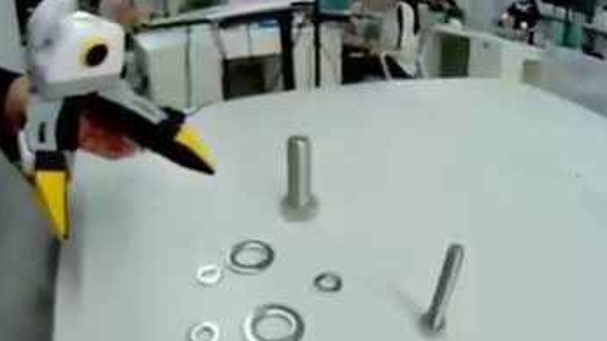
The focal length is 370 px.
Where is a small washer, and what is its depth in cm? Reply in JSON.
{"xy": [251, 255], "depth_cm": 27.8}
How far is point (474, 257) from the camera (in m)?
0.26
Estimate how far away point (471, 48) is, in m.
2.91
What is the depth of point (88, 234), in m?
0.32
